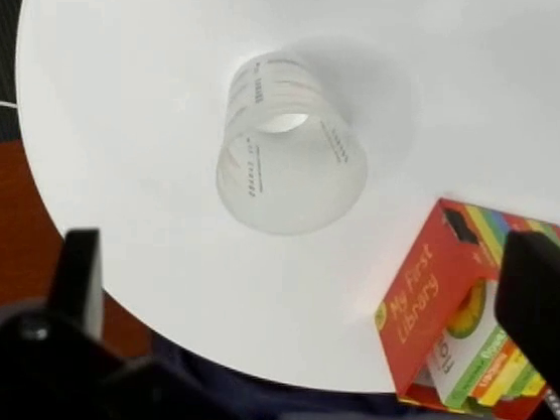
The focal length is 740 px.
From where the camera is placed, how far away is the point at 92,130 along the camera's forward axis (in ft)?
1.855

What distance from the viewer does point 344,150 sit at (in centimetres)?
49.6

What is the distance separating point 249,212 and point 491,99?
21.5 centimetres

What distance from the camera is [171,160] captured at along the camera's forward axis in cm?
59.0

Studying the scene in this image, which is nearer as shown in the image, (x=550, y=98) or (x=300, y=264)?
(x=550, y=98)

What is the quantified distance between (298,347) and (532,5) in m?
0.365

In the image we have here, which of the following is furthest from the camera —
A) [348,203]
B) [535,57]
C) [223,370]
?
[223,370]

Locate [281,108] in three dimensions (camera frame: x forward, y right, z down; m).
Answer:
(0.444, 0.000, -0.061)

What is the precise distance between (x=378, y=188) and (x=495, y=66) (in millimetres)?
128

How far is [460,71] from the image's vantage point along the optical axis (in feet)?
1.848

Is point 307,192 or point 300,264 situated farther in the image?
point 300,264

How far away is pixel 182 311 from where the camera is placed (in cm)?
69.0

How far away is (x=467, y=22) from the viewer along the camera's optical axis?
1.775 feet

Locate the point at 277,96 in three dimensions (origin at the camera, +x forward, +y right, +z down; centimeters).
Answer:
(46.0, -0.2, -7.1)

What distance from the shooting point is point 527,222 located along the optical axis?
0.639 metres

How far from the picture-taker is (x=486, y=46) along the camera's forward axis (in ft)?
1.814

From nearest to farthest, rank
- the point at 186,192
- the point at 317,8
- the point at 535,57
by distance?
1. the point at 317,8
2. the point at 535,57
3. the point at 186,192

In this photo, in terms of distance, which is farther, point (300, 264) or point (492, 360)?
point (300, 264)

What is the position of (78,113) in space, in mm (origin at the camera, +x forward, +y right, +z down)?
(555, -156, -75)

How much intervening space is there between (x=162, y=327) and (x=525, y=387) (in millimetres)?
309

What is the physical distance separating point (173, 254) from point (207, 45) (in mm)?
200

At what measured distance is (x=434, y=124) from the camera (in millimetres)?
588

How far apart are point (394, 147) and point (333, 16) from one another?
122 mm
